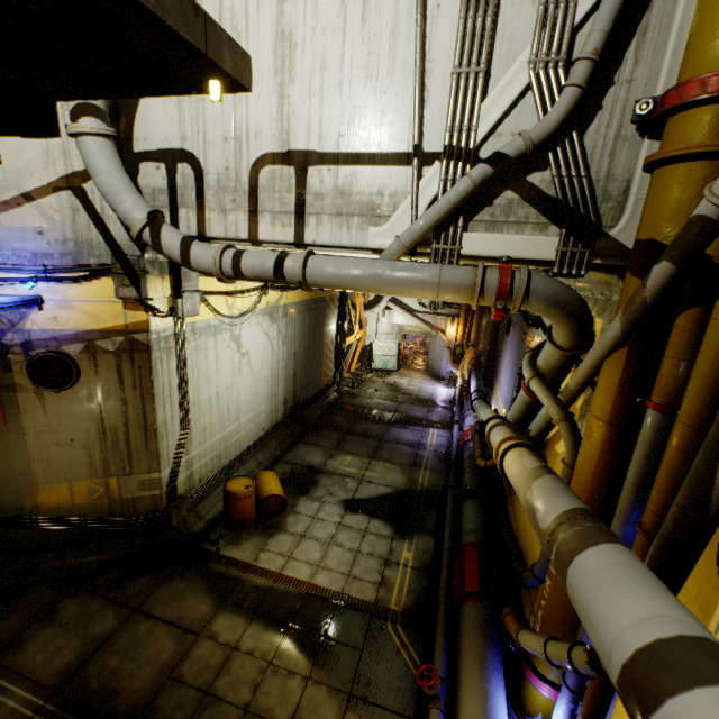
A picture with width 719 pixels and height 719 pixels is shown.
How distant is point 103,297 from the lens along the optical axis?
6941 millimetres

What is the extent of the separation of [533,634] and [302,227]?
6.83 m

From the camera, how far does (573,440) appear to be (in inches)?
210

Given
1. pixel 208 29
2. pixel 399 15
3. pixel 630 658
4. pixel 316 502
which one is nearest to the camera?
pixel 630 658

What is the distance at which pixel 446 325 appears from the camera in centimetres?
2288

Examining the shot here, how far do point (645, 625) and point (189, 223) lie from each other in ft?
24.2

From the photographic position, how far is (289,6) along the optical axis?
202 inches

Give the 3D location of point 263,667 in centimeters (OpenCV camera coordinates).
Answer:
(-170, 546, 637)

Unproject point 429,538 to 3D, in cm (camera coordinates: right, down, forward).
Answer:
(189, 482, 967)

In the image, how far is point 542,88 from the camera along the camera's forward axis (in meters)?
4.45

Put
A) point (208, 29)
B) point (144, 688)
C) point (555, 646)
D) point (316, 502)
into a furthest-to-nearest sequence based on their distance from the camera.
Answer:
point (316, 502), point (144, 688), point (555, 646), point (208, 29)

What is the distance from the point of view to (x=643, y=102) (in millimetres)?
3938

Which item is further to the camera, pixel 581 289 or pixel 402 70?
pixel 581 289

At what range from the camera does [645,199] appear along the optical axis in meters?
4.17

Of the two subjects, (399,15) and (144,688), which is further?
(144,688)

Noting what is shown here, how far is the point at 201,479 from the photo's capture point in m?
9.67

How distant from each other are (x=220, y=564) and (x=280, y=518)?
194 cm

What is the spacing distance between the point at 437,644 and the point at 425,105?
9003mm

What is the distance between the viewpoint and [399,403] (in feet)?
61.7

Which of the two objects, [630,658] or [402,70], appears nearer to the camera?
[630,658]

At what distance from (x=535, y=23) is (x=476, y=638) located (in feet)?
30.3

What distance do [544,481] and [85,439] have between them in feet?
28.1

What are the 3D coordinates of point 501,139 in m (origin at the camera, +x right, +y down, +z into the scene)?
(1.90, -2.93, 4.80)
